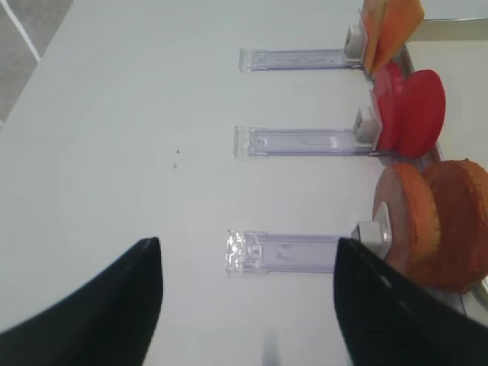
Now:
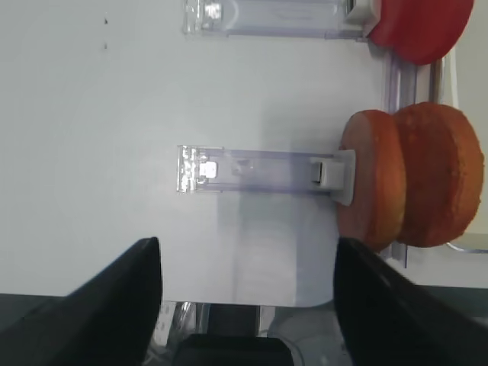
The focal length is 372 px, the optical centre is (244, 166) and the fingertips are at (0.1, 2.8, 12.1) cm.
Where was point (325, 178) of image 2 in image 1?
[364, 235]
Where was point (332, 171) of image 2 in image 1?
[369, 229]
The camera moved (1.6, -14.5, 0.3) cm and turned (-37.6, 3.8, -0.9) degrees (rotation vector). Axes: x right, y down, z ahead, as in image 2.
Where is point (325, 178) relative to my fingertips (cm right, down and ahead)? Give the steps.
Same point in image 1: (364, 235)
Lens distortion: small
With the camera's turn undone = (364, 235) rotated by (37.6, -3.8, 0.9) degrees = (348, -21)
Shift in y = -21 - 178 = -199 px
Pixels from centre = -21 - 166 = -187 px
Depth = (focal length * move down - pixels from centre * move ahead) / shift = (372 * (-14.5) - (-187) * 0.3) / (-199) = (-5394 - (-56.1)) / (-199) = -5337.9 / (-199) = 26.8 cm
Right of the camera = (x - centre x) * depth / focal length = (325 - 244) * 26.8 / 372 = 5.8 cm
Down from the camera = (y - centre y) * depth / focal length = (178 - 166) * 26.8 / 372 = 0.9 cm
Offset = (right, down, depth) - fingertips = (5.8, 0.9, 26.8) - (0.1, 2.8, 12.1) = (5.7, -1.9, 14.7) cm
Between the fingers? no
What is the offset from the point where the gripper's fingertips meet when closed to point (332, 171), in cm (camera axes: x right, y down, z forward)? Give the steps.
Same point in image 1: (369, 229)
Lens distortion: small
With the camera's turn undone = (369, 229) rotated by (37.6, -3.8, 0.9) degrees = (355, -28)
Shift in y = -28 - 171 = -199 px
Pixels from centre = -28 - 166 = -194 px
Depth = (focal length * move down - pixels from centre * move ahead) / shift = (372 * (-14.5) - (-194) * 0.3) / (-199) = (-5394 - (-58.2)) / (-199) = -5335.8 / (-199) = 26.8 cm
Right of the camera = (x - centre x) * depth / focal length = (332 - 244) * 26.8 / 372 = 6.3 cm
Down from the camera = (y - centre y) * depth / focal length = (171 - 166) * 26.8 / 372 = 0.4 cm
Offset = (right, down, depth) - fingertips = (6.3, 0.4, 26.8) - (0.1, 2.8, 12.1) = (6.2, -2.4, 14.7) cm
Between the fingers? no
